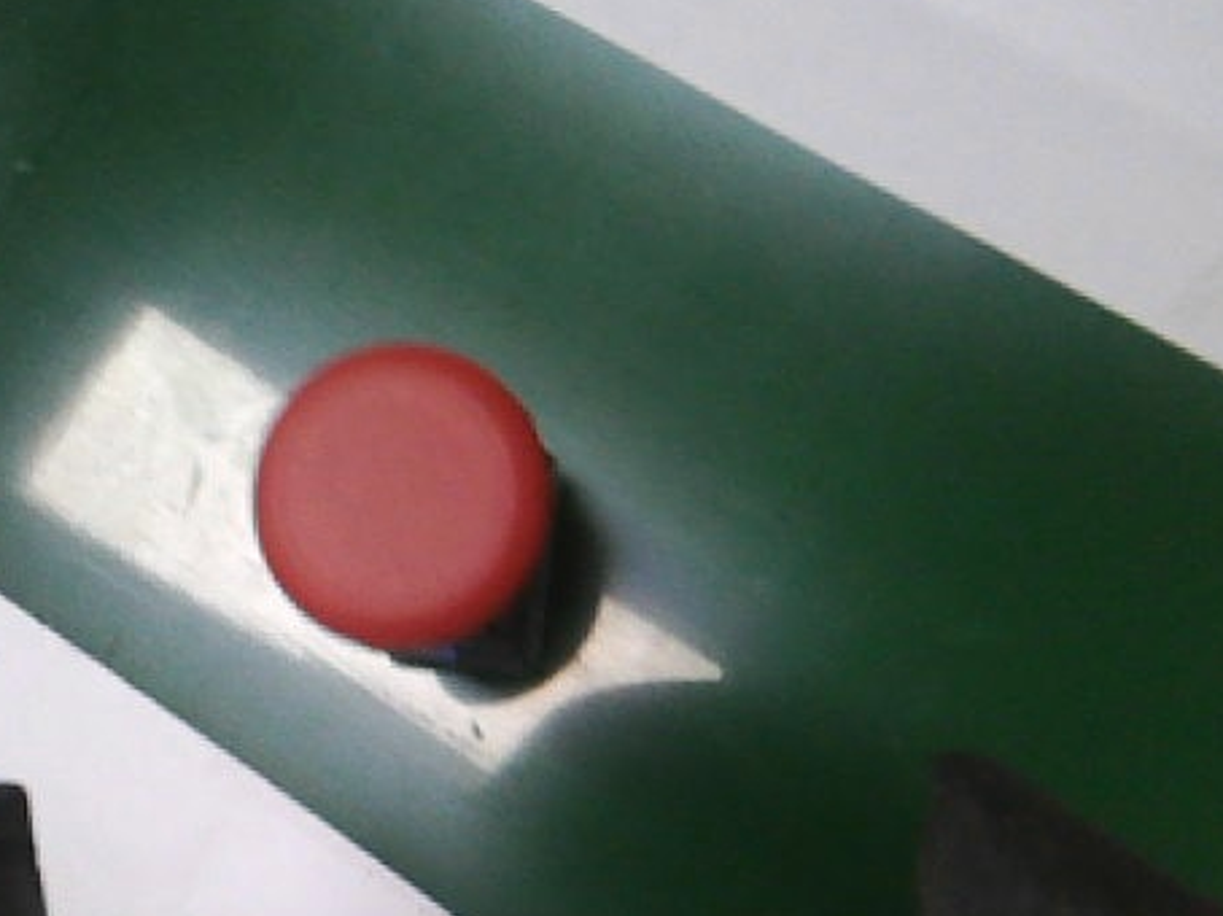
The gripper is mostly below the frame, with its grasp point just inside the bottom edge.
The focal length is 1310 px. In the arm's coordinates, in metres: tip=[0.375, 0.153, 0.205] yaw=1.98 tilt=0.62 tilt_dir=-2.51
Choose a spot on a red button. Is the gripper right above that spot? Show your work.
Red button: at (405, 472)
Going straight down, the gripper lands at: (593, 854)
Gap right in the picture ≈ -0.015 m
Gap up in the picture ≈ 0.047 m
Picture right, in the arm's axes = (cos(yaw), sin(yaw)) = (cos(1.98), sin(1.98)) = (-0.398, 0.917)
Picture up, in the arm's axes = (-sin(yaw), cos(yaw)) = (-0.917, -0.398)
Move = gap right * picture right + gap up * picture up = -0.015 * (-0.398, 0.917) + 0.047 * (-0.917, -0.398) = (-0.037, -0.032) m
Target = tip + move = (0.375, 0.153) + (-0.037, -0.032) = (0.338, 0.121) m
Distance to move = sqrt((-0.037)^2 + (-0.032)^2) = 0.049 m
Lined up (within 0.02 m)? 0.049 >= 0.02, so no
